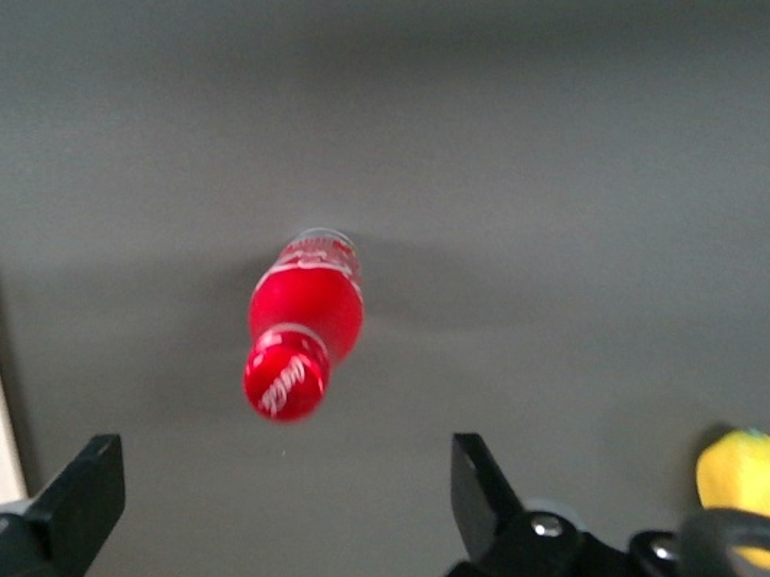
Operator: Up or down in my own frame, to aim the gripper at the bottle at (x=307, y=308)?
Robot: Up
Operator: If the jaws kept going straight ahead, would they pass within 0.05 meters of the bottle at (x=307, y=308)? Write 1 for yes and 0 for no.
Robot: 1
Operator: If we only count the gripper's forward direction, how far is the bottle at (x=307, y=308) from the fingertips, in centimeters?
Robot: Approximately 5.6 centimeters
